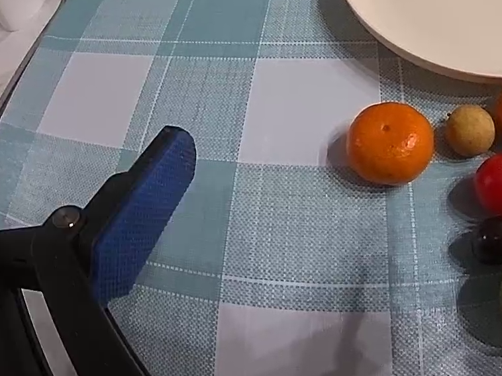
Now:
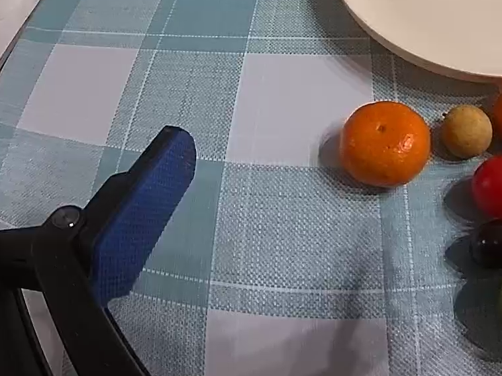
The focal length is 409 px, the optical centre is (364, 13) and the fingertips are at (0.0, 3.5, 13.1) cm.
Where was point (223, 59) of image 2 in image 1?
[235, 65]
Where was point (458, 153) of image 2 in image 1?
[462, 152]
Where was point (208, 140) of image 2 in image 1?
[221, 143]
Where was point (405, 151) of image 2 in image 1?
[408, 150]
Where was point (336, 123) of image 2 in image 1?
[343, 124]
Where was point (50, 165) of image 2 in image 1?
[68, 168]
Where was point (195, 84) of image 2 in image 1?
[208, 89]
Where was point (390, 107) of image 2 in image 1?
[395, 108]
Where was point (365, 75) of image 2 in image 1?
[373, 78]
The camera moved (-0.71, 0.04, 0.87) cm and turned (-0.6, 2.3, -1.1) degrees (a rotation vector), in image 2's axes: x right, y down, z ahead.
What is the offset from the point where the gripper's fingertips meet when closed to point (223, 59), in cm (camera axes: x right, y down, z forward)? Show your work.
In image 1: (235, 65)
Lens distortion: small
With the camera's turn undone = (235, 65) rotated by (0.6, -2.3, 1.1) degrees = (216, 59)
Parallax in x = 216 - 223 = -7 px, too small to triangulate
Estimated depth ~ 27.0 cm
Right of the camera ~ -9.8 cm
Down from the camera ~ 3.2 cm
Offset = (right, down, depth) - fingertips = (-9.8, 3.2, 27.0) - (0.0, 3.5, 13.1) = (-9.8, -0.3, 13.9) cm
Is that point where the fingertips would close? no
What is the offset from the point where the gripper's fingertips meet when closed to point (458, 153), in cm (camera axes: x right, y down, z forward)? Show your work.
In image 1: (462, 152)
Lens distortion: large, but it has little effect on this depth
With the camera's turn undone = (462, 152) rotated by (0.6, -2.3, 1.1) degrees = (442, 148)
Parallax in x = 442 - 458 = -16 px
Pixels from centre = 442 - 364 = 78 px
Depth = (focal length * move right - pixels from centre * move ahead) / parallax = (409 * (-0.71) - 78 * 0.87) / (-16) = (-290.39 - 67.86) / (-16) = -358.25 / (-16) = 22.4 cm
Right of the camera ~ 5.5 cm
Down from the camera ~ 8.2 cm
Offset = (right, down, depth) - fingertips = (5.5, 8.2, 22.4) - (0.0, 3.5, 13.1) = (5.5, 4.7, 9.3) cm
Is that point where the fingertips would close? no
